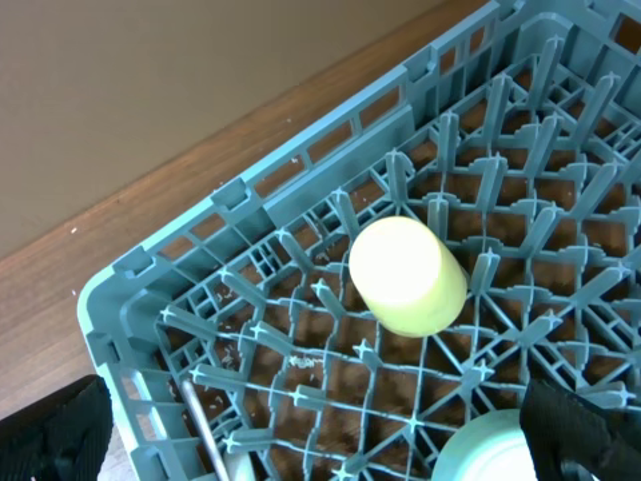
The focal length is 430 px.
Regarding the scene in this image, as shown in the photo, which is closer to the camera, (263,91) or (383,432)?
(383,432)

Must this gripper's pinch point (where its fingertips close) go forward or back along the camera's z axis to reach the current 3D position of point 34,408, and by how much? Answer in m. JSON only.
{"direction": "back", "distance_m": 0.021}

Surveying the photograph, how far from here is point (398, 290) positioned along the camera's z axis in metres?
0.26

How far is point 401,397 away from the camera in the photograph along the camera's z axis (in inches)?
13.50

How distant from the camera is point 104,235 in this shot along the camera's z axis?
0.49 m

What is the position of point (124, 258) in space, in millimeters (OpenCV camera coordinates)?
(-156, 14, 343)

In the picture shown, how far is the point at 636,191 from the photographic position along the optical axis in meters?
0.37

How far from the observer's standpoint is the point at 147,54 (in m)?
0.39

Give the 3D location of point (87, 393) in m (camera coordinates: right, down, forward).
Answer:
(-0.046, 0.030, 0.085)

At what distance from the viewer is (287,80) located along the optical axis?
1.617ft

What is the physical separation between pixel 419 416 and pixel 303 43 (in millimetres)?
382

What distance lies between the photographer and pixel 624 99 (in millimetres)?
389

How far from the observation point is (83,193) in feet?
1.59

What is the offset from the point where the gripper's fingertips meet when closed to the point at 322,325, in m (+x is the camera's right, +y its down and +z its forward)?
(0.003, 0.040, 0.285)

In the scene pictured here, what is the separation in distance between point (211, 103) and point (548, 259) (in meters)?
0.37

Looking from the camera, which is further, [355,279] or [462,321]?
[462,321]

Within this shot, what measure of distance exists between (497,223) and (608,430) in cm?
33.3

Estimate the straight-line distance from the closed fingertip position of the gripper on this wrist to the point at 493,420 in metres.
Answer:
0.22

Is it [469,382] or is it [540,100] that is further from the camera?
[540,100]

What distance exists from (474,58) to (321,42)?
0.17m

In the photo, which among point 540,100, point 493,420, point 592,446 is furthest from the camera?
point 540,100

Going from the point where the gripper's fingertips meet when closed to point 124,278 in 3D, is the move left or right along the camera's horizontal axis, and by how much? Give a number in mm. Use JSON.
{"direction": "left", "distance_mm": 159}

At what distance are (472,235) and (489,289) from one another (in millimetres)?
52

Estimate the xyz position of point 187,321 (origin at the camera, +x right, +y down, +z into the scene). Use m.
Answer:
(-0.112, 0.068, 0.363)

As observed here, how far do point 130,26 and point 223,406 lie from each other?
1.098 feet

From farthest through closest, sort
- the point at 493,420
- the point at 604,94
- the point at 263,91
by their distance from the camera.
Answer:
the point at 263,91, the point at 604,94, the point at 493,420

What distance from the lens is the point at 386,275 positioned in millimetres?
264
